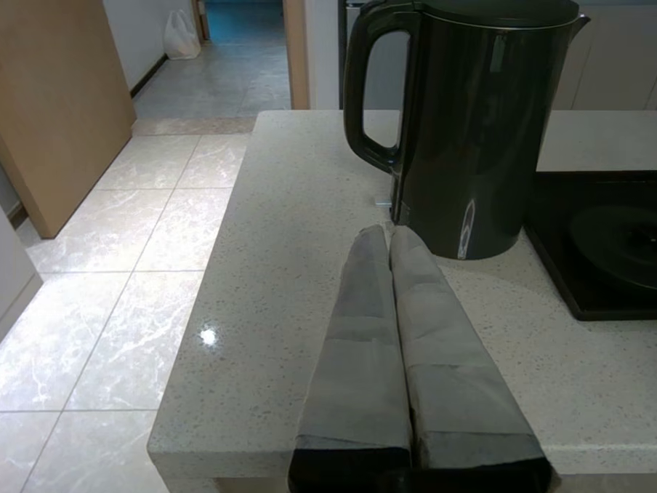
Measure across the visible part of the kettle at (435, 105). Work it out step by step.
Real size ≈ 18.4 cm
Edge pixels: (344, 75), (541, 140)
Size in the image = √((541 - 344)² + (140 - 75)²) = 207 px
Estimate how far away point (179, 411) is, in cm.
34.8
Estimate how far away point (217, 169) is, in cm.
250.6
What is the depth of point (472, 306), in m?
0.432
